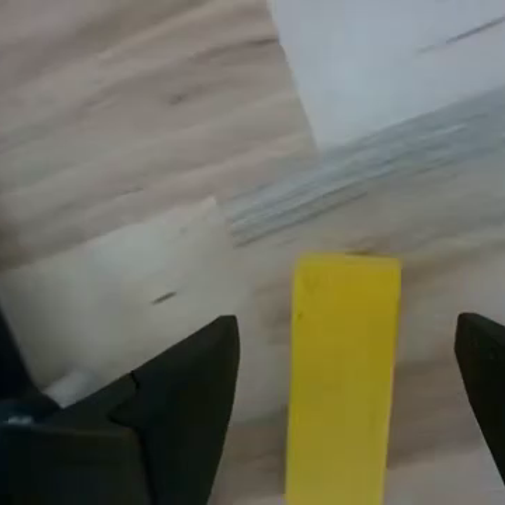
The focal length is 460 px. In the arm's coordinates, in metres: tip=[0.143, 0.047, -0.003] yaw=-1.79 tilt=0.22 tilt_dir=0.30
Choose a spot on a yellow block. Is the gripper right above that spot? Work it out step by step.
Yellow block: at (345, 285)
Where the gripper would land: (346, 336)
Offset right in the picture ≈ 0.000 m
Offset up in the picture ≈ 0.012 m
Picture right, in the arm's axes = (cos(yaw), sin(yaw)) = (cos(-1.79), sin(-1.79)) = (-0.217, -0.976)
Picture up, in the arm's axes = (-sin(yaw), cos(yaw)) = (0.976, -0.217)
Move = offset right * picture right + offset up * picture up = 0.000 * (-0.217, -0.976) + 0.012 * (0.976, -0.217) = (0.012, -0.003) m
Goal = tip + move = (0.143, 0.047) + (0.012, -0.003) = (0.155, 0.044) m
Distance to move = sqrt(0.012^2 + (-0.003)^2) = 0.012 m
Lined up (within 0.02 m)? 0.012 < 0.02, so yes
